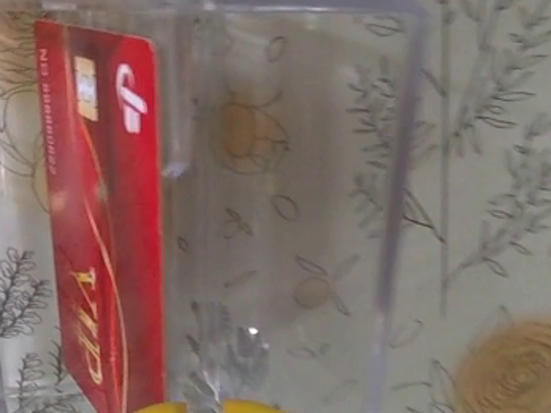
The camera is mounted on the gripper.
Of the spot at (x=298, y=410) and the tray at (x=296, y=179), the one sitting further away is the spot at (x=298, y=410).
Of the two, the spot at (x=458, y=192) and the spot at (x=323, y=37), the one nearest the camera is the spot at (x=323, y=37).
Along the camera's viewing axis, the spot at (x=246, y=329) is 17.0 cm out.
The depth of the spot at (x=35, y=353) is 15.7 cm.
